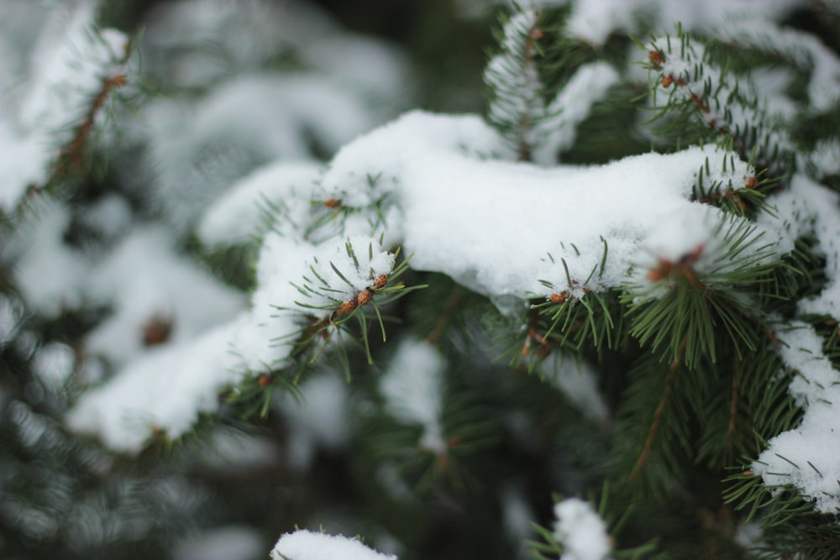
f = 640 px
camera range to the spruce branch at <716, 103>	9 inches.
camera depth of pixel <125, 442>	12 inches.
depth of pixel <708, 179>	9 inches.
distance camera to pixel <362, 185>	10 inches.
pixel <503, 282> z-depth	9 inches.
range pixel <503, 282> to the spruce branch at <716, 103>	4 inches.
